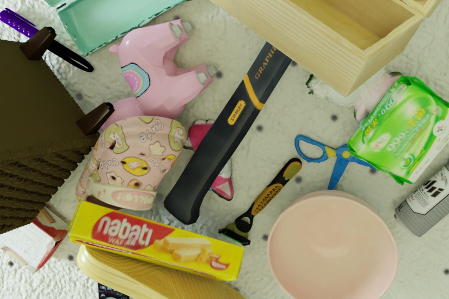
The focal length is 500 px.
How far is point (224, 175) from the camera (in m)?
0.594
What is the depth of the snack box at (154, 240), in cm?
60.4
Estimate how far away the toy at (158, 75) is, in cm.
59.3
